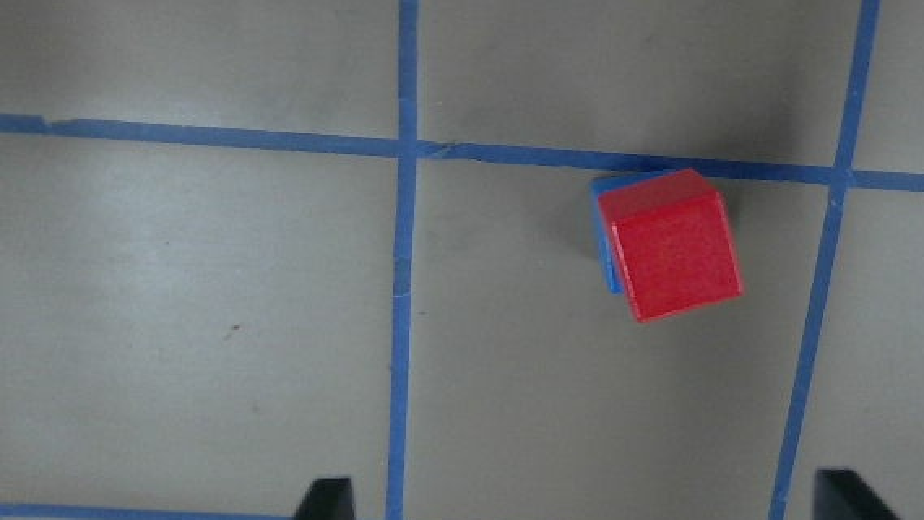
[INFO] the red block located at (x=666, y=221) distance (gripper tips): 17.5 centimetres
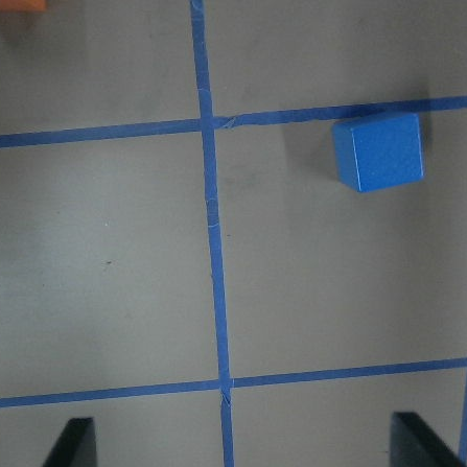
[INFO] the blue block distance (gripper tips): 25.7 centimetres
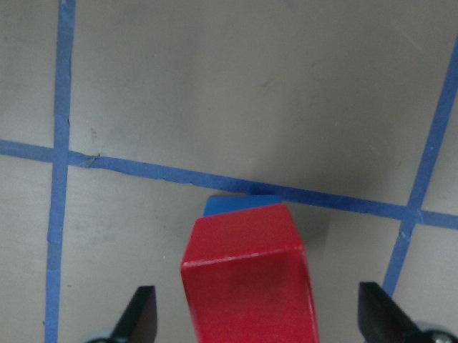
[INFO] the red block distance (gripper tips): 3.8 centimetres
